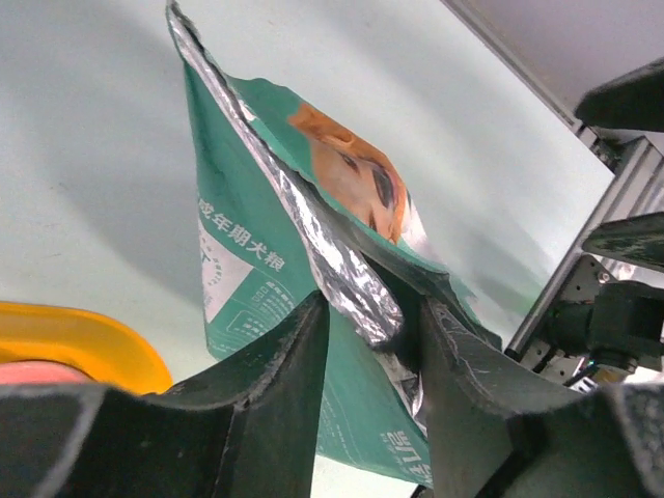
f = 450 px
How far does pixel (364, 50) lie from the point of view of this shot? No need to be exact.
around 21 in
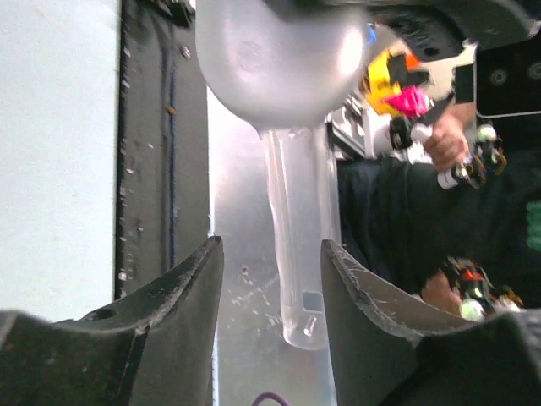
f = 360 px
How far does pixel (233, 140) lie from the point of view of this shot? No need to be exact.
around 19 in
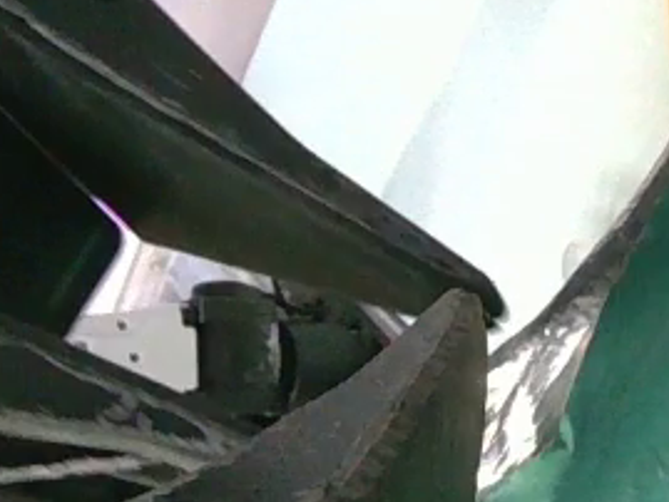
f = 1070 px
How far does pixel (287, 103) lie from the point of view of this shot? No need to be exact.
around 34 in
